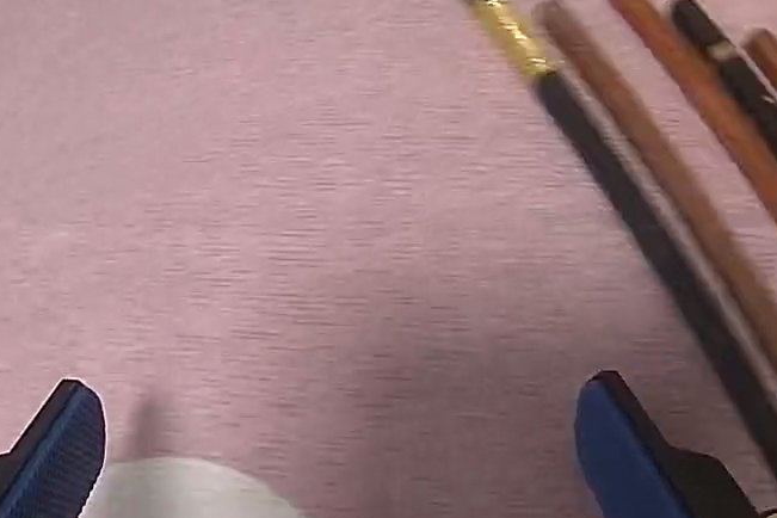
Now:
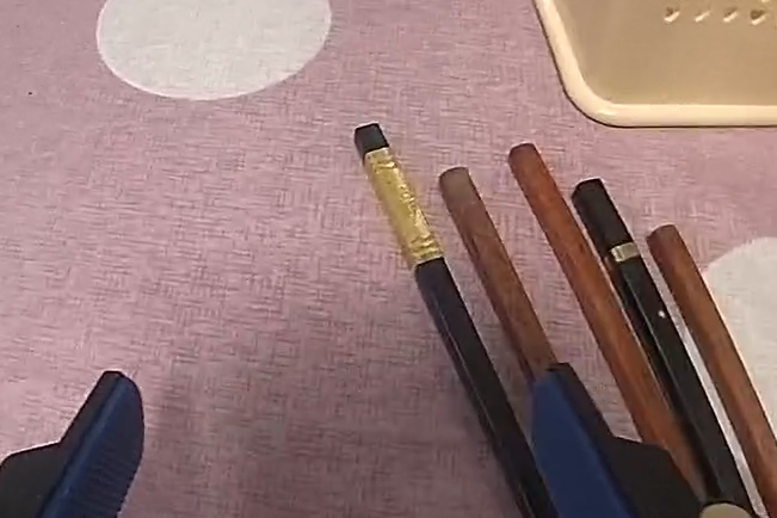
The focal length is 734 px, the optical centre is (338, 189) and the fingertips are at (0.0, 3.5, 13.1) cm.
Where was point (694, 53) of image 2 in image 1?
out of view
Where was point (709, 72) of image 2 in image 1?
out of view
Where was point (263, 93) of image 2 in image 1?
out of view
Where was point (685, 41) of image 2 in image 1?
out of view
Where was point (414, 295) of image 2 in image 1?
[532, 108]
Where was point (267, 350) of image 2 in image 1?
[401, 169]
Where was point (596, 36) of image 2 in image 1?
out of view
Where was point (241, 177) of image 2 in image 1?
[358, 34]
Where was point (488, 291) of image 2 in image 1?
[600, 99]
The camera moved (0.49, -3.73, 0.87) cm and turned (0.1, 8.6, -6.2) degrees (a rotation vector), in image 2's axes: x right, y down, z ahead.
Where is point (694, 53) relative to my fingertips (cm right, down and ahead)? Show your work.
Same point in image 1: out of view, so can't triangulate
Depth by eye ≈ 16.9 cm
Right of the camera ≈ 9.1 cm
Down from the camera ≈ -3.5 cm
Offset = (right, down, depth) - fingertips = (9.1, -3.5, 16.9) - (0.0, 3.5, 13.1) = (9.1, -7.0, 3.8) cm
Between the fingers? no
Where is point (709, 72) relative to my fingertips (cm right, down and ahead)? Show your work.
Same point in image 1: out of view, so can't triangulate
Depth by eye ≈ 17.5 cm
Right of the camera ≈ 9.8 cm
Down from the camera ≈ -3.1 cm
Offset = (right, down, depth) - fingertips = (9.8, -3.1, 17.5) - (0.0, 3.5, 13.1) = (9.8, -6.6, 4.4) cm
Between the fingers? no
